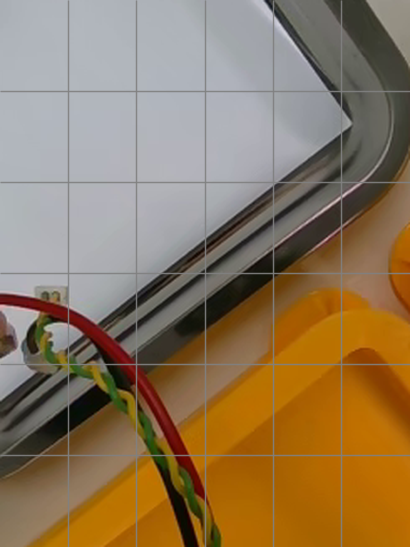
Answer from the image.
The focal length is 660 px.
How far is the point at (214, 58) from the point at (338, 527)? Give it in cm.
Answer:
My estimate is 22.5 cm.
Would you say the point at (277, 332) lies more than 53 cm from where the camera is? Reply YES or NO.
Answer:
NO
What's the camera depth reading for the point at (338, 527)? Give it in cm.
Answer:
Looks like 31.6 cm.
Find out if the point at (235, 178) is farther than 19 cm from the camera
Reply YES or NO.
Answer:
YES
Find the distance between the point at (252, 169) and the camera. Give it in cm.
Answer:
The point at (252, 169) sits about 28.0 cm away.
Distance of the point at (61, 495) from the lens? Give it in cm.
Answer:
I'd estimate 31.5 cm.
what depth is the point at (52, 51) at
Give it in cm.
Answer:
27.1 cm, roughly.
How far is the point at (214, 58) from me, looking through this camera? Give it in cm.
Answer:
Its depth is about 27.2 cm.
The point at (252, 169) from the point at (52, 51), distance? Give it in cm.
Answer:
Roughly 9.3 cm in a straight line.
